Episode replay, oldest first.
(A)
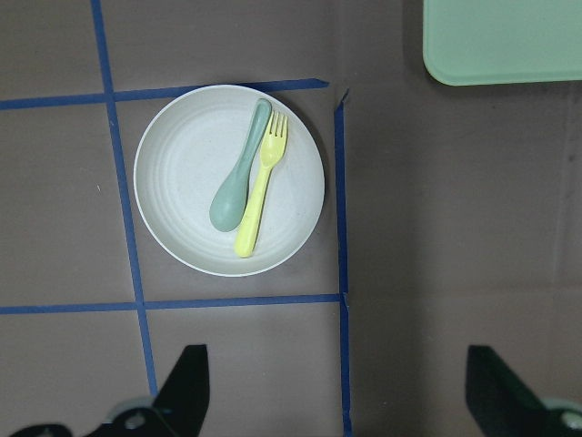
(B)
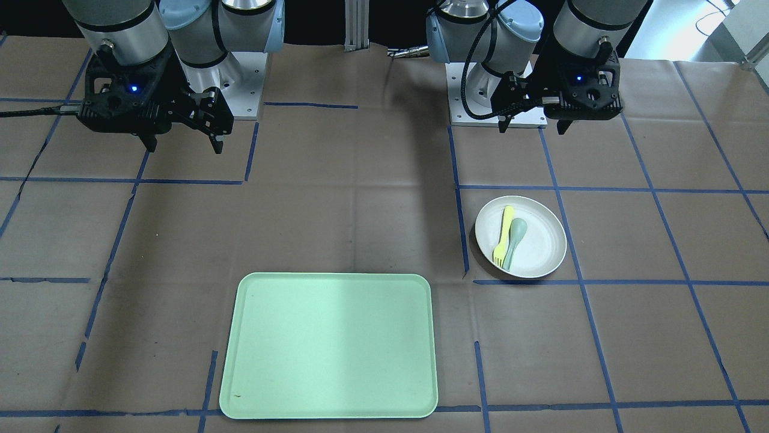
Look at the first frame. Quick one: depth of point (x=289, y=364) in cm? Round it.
52 cm
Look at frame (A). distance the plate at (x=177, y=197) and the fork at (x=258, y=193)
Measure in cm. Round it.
9 cm
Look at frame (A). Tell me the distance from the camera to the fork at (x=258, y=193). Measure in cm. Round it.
45 cm
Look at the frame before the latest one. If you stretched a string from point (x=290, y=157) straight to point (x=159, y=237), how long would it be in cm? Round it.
17 cm
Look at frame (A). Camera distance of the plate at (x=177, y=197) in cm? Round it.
47 cm
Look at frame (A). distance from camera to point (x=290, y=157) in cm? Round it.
46 cm
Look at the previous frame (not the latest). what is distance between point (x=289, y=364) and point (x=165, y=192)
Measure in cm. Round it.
25 cm
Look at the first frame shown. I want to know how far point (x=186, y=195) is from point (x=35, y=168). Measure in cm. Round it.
17 cm
